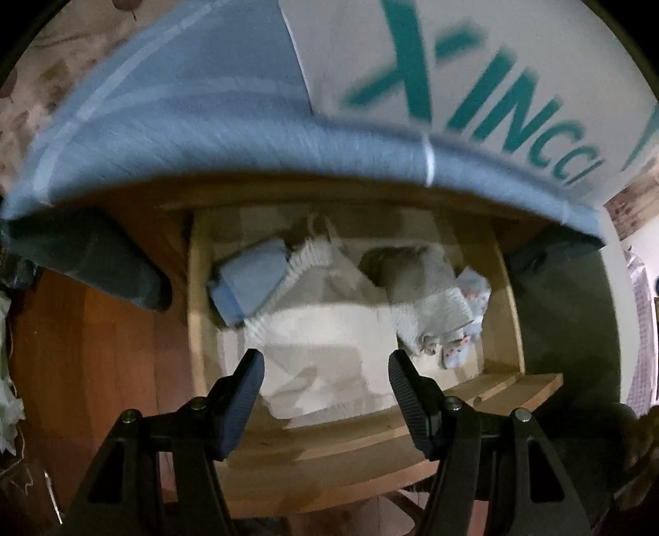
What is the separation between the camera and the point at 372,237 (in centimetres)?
31.0

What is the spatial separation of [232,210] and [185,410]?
25.4cm

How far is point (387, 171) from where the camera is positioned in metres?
0.072

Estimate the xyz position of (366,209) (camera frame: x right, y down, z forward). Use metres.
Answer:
(0.053, -0.098, 0.319)

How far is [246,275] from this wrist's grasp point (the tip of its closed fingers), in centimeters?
12.2

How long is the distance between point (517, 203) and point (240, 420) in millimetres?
149

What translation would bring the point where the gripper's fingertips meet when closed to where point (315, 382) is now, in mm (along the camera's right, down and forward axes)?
(-10, 68, 121)

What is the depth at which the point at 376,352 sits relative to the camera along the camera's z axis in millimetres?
274

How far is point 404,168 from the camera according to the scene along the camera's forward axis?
0.233 feet

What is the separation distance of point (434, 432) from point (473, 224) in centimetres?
31.8

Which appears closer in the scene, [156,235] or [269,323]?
[156,235]

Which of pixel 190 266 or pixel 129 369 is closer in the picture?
pixel 190 266

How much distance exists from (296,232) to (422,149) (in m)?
0.231

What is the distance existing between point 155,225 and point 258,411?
0.673 ft

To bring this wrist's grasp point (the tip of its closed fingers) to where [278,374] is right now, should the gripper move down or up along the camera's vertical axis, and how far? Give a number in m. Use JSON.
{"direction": "down", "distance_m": 0.057}

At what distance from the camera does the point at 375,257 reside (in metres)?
0.304

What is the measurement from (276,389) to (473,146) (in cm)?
25.5

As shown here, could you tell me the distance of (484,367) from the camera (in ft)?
0.967

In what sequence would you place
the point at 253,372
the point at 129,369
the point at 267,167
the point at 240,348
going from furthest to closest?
1. the point at 129,369
2. the point at 240,348
3. the point at 253,372
4. the point at 267,167

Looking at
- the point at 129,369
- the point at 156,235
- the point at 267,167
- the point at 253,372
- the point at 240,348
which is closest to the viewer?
the point at 267,167

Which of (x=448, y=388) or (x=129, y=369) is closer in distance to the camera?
(x=448, y=388)

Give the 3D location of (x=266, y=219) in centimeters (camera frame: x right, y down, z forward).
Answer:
(-6.9, -7.7, 28.5)

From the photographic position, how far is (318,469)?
16.5 cm

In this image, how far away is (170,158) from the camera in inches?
2.20

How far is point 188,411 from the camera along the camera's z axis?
66mm

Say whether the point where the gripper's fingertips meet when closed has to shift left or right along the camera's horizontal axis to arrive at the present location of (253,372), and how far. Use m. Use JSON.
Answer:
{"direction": "left", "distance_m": 0.030}

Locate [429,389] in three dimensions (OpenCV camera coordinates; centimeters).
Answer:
(3.8, 3.8, 8.1)
